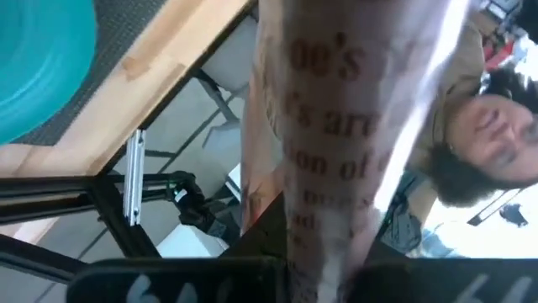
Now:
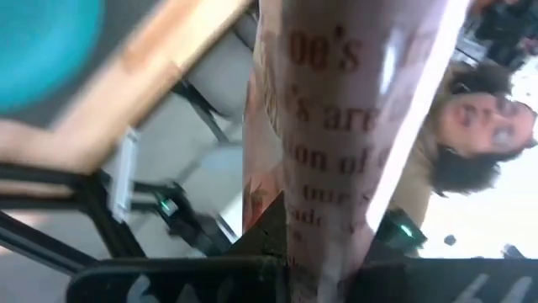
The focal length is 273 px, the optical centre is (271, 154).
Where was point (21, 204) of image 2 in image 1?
[34, 213]
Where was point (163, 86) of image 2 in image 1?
[169, 86]
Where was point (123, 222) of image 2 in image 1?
[135, 224]
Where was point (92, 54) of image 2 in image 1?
[89, 68]
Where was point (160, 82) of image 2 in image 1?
[165, 83]
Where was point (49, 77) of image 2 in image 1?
[46, 106]
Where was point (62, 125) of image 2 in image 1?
[66, 138]
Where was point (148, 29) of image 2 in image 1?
[150, 33]
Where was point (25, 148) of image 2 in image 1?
[31, 163]
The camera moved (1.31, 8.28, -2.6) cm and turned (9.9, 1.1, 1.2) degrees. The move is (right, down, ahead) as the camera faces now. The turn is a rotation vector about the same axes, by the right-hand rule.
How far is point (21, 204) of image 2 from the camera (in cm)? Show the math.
Same point in image 1: (34, 213)
Lens distortion: small
Corrected for the turn = (34, 213) rotated by (-9.9, -1.1, -1.2) degrees = (13, 272)
Disparity in y = 272 − 204 = 68 px
Pixels from centre = 272 − 154 = 118 px
Depth = (focal length × move down − pixels from centre × move ahead) / disparity = (273 × 8.28 − 118 × (-2.6)) / 68 = (2260.44 − (-306.8)) / 68 = 2567.24 / 68 = 37.8 cm
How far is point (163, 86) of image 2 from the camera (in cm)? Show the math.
Same point in image 1: (169, 86)
Lens distortion: small
Corrected for the turn = (169, 86) rotated by (-9.9, -1.1, -1.2) degrees = (165, 136)
Disparity in y = 136 − 86 = 50 px
Pixels from centre = 136 − 154 = -18 px
Depth = (focal length × move down − pixels from centre × move ahead) / disparity = (273 × 8.28 − (-18) × (-2.6)) / 50 = (2260.44 − 46.8) / 50 = 2213.64 / 50 = 44.3 cm
